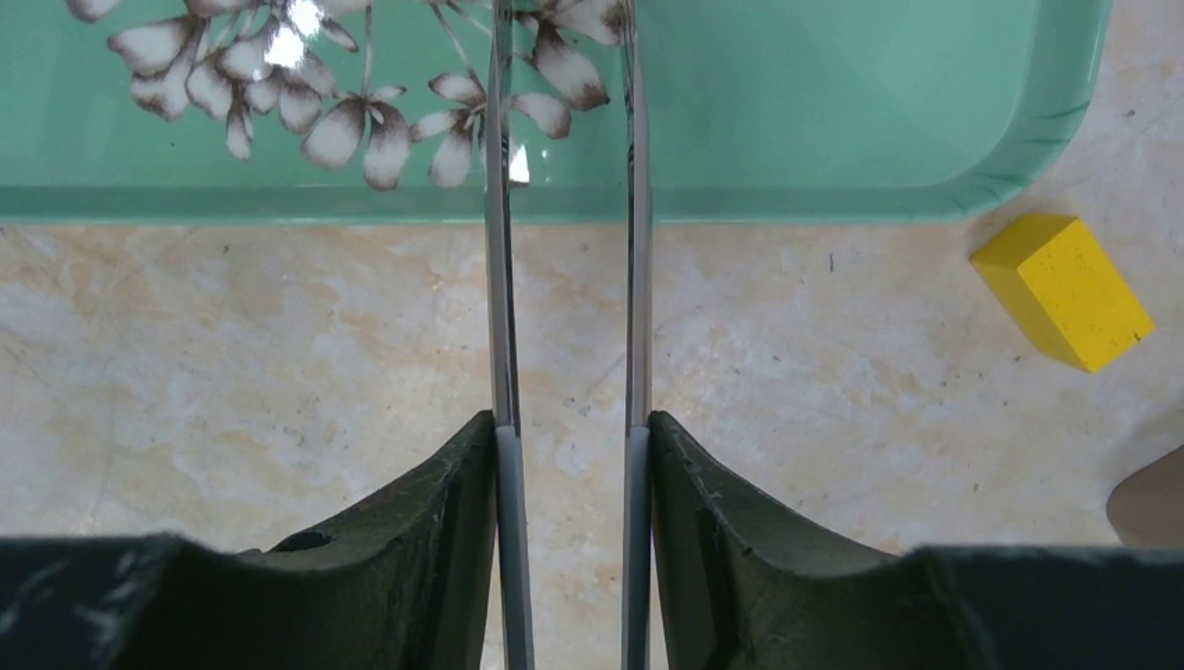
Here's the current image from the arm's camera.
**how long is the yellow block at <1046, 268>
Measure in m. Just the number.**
0.056

